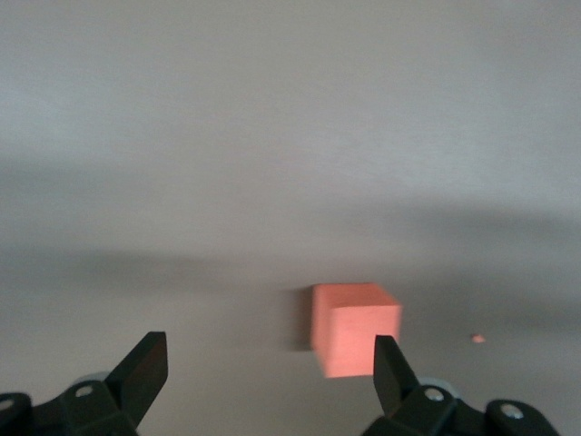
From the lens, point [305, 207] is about 32 cm away.
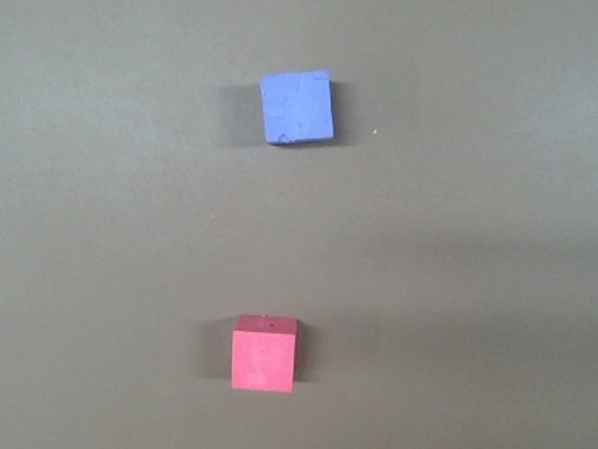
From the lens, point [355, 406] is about 63 cm away.
